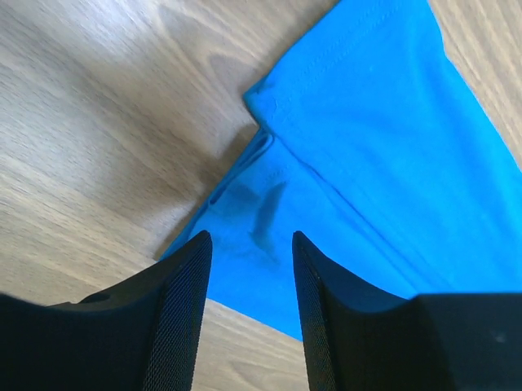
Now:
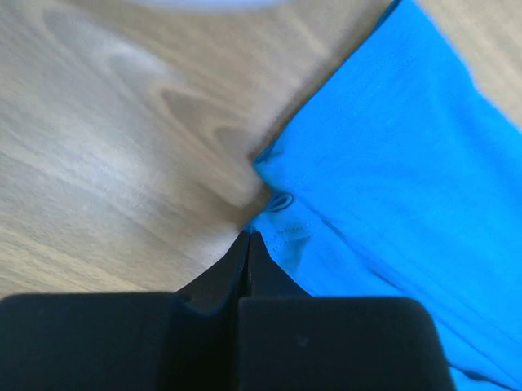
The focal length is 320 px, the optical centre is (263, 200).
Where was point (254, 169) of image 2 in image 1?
[243, 100]
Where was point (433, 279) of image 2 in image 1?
[392, 227]
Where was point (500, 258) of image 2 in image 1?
[447, 212]
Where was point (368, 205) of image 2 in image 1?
[343, 150]
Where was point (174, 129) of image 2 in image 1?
[168, 49]
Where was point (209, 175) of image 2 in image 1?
[199, 102]
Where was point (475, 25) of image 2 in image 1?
out of view
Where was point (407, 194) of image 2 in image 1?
[378, 143]
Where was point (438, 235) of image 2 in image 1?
[400, 185]
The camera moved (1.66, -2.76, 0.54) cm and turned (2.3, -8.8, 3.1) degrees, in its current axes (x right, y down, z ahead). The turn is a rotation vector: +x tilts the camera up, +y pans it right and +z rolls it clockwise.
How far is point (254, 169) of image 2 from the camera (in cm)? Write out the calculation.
In image 1: (243, 100)
Lens distortion: small
With the camera's turn undone = (243, 100) rotated by (-2.3, 8.8, -3.1) degrees = (287, 114)
Parallax in y = 114 - 169 = -55 px
Pixels from centre = 114 - 200 = -86 px
Depth = (focal length * move down - pixels from centre * move ahead) / parallax = (320 * (-2.76) - (-86) * 0.54) / (-55) = (-883.2 - (-46.44)) / (-55) = -836.76 / (-55) = 15.2 cm
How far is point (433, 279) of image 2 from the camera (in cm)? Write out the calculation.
In image 1: (392, 227)
Lens distortion: small
With the camera's turn undone = (392, 227) rotated by (-2.3, 8.8, -3.1) degrees = (456, 234)
Parallax in y = 234 - 279 = -45 px
Pixels from centre = 234 - 200 = 34 px
Depth = (focal length * move down - pixels from centre * move ahead) / parallax = (320 * (-2.76) - 34 * 0.54) / (-45) = (-883.2 - 18.36) / (-45) = -901.56 / (-45) = 20.0 cm
